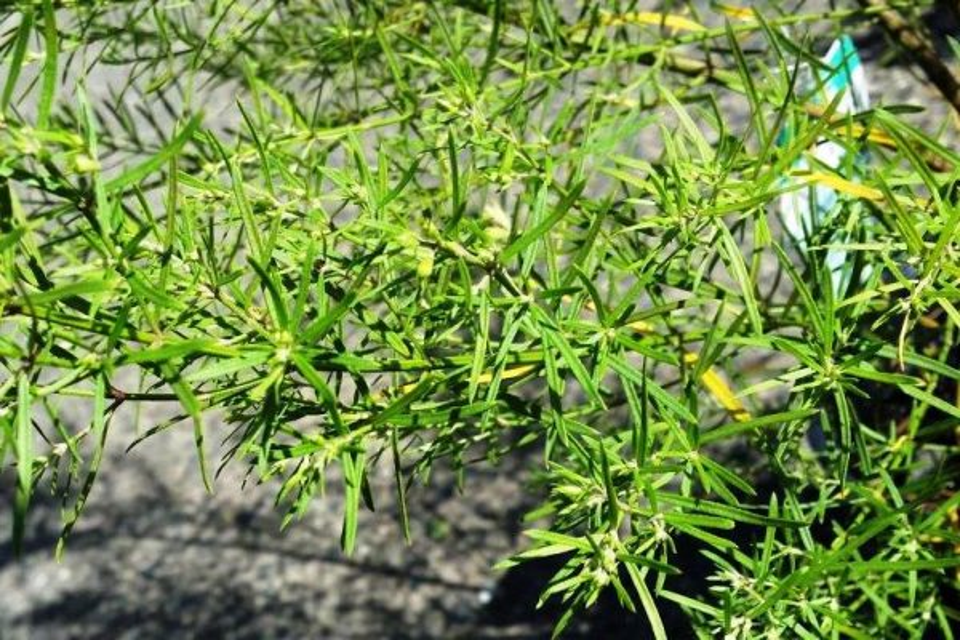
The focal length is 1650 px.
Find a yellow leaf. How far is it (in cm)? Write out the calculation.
Location: (652, 20)
Edge pixels: (600, 18), (706, 29)
Apparent span = √((706 − 600)² + (29 − 18)²) = 107 px
Real span ≈ 4.6 cm
Depth = focal length × real span / apparent span = 1650 × 4.6 / 107 = 70.9 cm
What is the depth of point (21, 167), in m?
0.458
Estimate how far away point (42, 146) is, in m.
0.450
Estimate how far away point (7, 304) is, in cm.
45.8
